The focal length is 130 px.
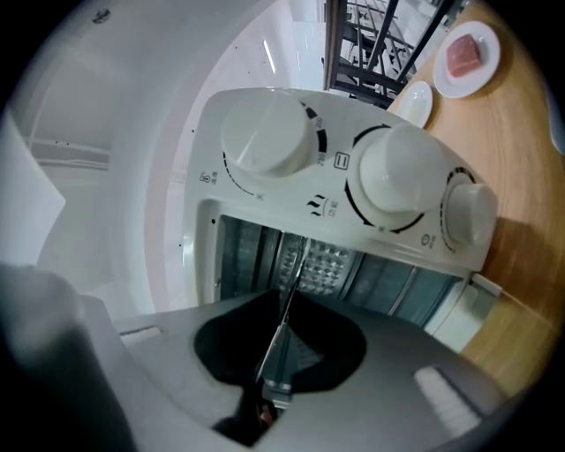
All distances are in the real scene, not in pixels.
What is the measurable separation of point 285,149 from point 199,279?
0.10 m

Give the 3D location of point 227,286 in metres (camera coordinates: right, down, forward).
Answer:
(-0.052, 0.056, 0.113)

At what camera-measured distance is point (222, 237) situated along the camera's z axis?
91 millimetres

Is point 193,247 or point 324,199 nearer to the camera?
point 324,199

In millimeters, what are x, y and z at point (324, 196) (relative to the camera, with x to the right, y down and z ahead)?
(20, -14, 61)

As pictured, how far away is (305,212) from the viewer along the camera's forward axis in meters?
0.07

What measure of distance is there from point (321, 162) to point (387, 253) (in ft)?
0.20

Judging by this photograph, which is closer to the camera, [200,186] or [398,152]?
[398,152]

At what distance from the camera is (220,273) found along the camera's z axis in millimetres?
98

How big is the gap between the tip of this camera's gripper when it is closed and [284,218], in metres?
0.07

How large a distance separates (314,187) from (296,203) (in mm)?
12

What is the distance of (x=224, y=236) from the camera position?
0.09m

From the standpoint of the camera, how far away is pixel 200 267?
0.285ft

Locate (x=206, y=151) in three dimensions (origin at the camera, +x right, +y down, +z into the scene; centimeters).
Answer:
(-4.6, -4.5, 6.6)

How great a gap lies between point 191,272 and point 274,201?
0.08m

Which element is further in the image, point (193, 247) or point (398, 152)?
point (193, 247)

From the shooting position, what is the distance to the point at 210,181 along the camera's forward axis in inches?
2.75

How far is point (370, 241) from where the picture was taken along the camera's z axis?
6.3 cm

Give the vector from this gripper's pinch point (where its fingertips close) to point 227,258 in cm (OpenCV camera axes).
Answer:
(-3.8, -2.7, -0.5)

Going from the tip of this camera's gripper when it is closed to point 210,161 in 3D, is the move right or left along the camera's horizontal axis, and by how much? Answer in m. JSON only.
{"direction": "left", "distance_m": 0.035}

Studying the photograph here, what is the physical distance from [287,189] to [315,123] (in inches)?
1.41

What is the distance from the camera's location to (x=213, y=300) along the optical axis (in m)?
0.10

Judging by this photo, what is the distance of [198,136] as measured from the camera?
0.07 meters

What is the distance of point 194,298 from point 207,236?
0.06 metres
